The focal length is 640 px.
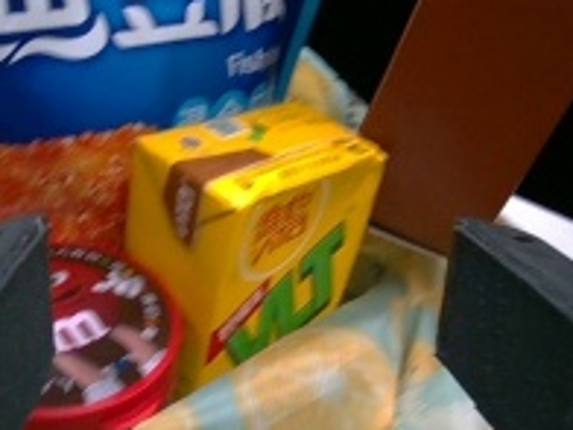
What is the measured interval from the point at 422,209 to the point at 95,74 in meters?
0.109

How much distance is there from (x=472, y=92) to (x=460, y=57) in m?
0.011

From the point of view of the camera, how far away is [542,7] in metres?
0.181

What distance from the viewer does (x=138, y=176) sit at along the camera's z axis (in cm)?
17.2

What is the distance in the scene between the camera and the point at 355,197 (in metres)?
0.193

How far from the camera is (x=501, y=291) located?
0.304 ft

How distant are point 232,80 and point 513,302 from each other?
0.454ft

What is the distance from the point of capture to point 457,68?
0.191 metres

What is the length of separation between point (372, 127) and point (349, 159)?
2.4 cm

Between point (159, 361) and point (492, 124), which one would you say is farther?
point (492, 124)

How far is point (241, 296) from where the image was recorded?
0.173 meters

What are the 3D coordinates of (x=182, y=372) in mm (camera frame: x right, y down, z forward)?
(-30, 46, 180)

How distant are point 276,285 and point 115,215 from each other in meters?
0.052

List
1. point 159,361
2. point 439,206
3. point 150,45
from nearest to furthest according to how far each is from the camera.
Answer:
point 159,361
point 150,45
point 439,206

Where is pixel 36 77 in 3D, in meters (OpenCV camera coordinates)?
(-0.062, -0.034, 0.154)

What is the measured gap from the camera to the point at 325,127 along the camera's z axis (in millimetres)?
197

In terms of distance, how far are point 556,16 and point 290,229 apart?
0.090 metres

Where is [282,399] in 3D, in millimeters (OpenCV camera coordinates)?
(-1, 46, 155)

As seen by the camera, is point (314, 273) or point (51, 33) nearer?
point (51, 33)

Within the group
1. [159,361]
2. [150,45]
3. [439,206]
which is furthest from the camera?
[439,206]

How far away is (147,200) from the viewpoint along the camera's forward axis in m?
0.172

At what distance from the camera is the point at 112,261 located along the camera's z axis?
174mm
